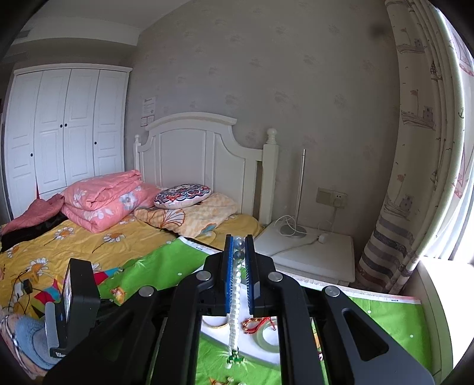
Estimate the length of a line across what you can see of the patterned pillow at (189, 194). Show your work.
Physical span ~ 36.9 cm
Edge pixels: (154, 202), (210, 190)
Span in pixels = sqrt((210 - 154)**2 + (202 - 190)**2) = 57 px
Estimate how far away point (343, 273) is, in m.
0.63
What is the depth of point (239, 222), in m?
1.07
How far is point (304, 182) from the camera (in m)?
1.01
